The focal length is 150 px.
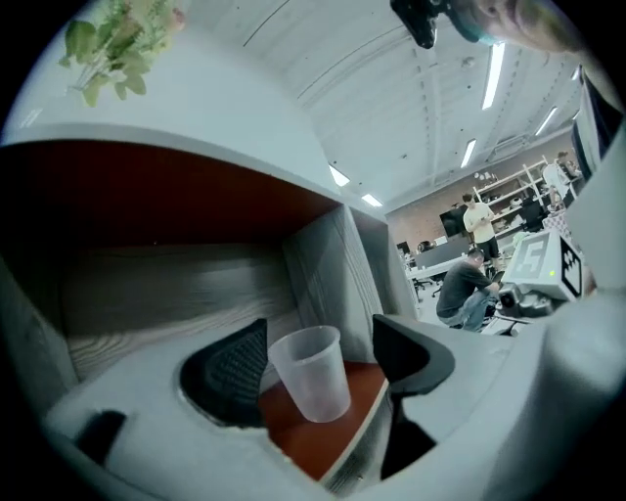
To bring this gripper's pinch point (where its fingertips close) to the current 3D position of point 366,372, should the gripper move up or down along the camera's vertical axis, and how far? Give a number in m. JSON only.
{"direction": "down", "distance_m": 0.092}

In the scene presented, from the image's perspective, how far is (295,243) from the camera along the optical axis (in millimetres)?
227

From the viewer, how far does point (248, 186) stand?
0.319 feet

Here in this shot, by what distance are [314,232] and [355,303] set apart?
0.354ft

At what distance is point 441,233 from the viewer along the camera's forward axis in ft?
11.119

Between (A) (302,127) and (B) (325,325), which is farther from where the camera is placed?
(A) (302,127)

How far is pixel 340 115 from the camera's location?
1.368 m

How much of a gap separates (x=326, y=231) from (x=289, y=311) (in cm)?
13.6

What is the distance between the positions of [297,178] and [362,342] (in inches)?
7.74

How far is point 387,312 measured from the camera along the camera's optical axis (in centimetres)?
37.2

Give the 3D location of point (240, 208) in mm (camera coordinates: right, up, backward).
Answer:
(-66, 36, -120)

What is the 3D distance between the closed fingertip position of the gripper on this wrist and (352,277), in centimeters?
7.4

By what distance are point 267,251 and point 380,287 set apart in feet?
1.046

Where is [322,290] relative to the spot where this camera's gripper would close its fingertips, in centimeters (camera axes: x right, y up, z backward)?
(0.2, -0.2, -8.9)

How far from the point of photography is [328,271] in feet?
0.631

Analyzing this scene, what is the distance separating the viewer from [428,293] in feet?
9.026

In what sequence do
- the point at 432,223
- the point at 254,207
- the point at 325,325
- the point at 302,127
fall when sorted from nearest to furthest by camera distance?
the point at 254,207
the point at 325,325
the point at 302,127
the point at 432,223

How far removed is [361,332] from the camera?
0.164 meters

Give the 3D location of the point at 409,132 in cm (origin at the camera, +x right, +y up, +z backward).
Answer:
(147.8, 183.8, -171.2)

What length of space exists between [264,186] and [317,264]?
12.8cm

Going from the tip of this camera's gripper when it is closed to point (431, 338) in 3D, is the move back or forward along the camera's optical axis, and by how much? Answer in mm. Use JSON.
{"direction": "back", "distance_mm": 64}

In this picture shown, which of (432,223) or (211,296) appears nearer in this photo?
(211,296)

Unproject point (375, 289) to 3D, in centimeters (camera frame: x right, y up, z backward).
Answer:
(7.0, -4.5, -16.0)

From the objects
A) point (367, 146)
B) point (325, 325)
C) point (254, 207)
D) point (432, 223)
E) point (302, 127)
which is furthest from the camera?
point (432, 223)

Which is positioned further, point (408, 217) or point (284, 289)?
point (408, 217)

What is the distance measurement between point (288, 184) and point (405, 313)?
0.416 m

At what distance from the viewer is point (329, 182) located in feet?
1.760
